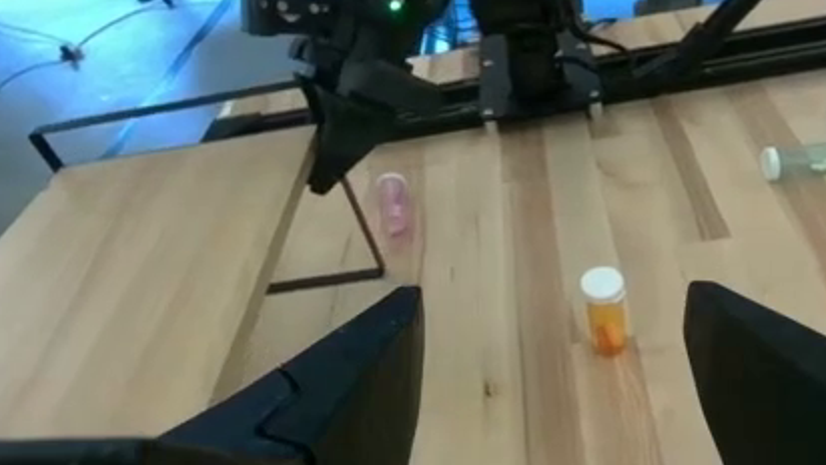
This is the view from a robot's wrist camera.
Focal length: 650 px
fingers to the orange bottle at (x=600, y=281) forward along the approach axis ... 0.270 m
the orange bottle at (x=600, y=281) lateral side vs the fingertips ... right
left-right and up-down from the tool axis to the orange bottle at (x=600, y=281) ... 0.056 m right; 0.131 m down
